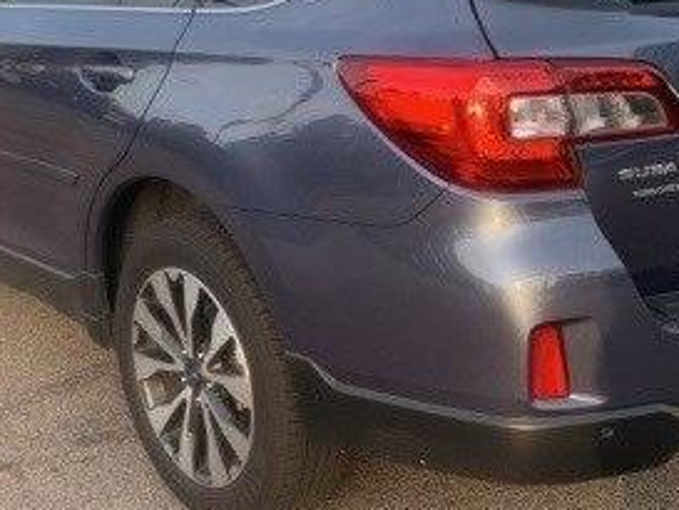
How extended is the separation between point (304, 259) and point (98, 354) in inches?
70.2

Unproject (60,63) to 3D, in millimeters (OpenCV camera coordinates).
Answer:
(-760, -522, 3314)

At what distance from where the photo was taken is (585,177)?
2.36m

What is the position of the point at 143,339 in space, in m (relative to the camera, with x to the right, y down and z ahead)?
(-0.52, 0.22, 3.24)

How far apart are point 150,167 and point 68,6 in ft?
2.44

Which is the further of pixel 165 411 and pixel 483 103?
pixel 165 411

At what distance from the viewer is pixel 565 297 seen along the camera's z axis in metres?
2.33

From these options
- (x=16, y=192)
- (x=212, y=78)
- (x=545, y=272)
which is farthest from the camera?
(x=16, y=192)

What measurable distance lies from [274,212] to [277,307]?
0.21 meters

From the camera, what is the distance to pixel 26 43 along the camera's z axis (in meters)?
3.47

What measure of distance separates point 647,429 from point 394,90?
0.82 metres

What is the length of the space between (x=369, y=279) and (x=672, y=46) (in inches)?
29.8

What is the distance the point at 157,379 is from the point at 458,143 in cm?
124

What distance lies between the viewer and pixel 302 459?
9.38 feet

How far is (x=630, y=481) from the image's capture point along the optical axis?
3.34 metres

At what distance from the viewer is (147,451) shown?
11.0 feet

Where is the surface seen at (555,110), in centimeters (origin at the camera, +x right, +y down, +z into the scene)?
(41, -27, 234)

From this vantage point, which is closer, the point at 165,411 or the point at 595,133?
the point at 595,133

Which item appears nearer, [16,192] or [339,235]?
[339,235]

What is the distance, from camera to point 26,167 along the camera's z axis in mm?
3507

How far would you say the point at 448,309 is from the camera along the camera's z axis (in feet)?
7.90

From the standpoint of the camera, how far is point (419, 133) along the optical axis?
240cm

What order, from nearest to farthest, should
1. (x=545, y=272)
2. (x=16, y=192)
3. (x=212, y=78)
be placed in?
(x=545, y=272), (x=212, y=78), (x=16, y=192)
